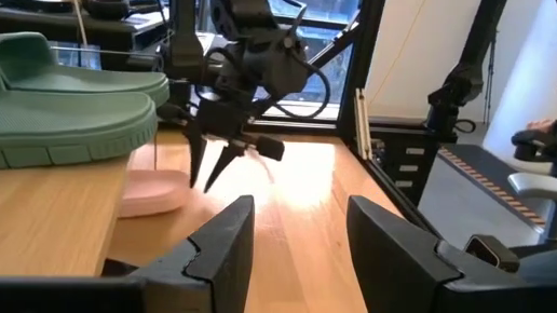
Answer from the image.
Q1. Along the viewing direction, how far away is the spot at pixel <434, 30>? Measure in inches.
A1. Roughly 117.6 inches

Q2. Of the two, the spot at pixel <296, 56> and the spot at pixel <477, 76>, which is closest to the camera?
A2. The spot at pixel <296, 56>

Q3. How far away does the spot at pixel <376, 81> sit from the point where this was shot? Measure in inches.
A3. Roughly 123.7 inches

